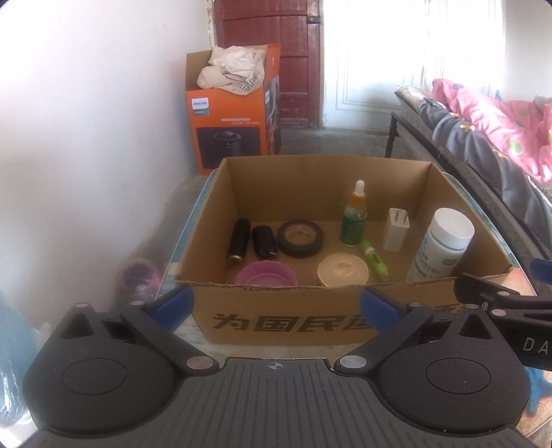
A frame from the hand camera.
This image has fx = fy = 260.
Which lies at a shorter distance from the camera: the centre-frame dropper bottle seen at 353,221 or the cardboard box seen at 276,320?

The cardboard box.

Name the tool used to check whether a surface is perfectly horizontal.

A spirit level

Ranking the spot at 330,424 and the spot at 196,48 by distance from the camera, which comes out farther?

Farther: the spot at 196,48

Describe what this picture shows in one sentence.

A black robot gripper is in front of an open cardboard box holding tape rolls, a bottle and other small items, in a room with a door and a larger orange and brown box behind.

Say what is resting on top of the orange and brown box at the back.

A crumpled beige cloth or bag is on top of it.

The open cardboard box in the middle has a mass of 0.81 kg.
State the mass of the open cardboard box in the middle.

0.81 kg

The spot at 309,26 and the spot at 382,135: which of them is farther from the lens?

The spot at 382,135, by depth.

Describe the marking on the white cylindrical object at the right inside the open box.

Rows of dark dots or holes

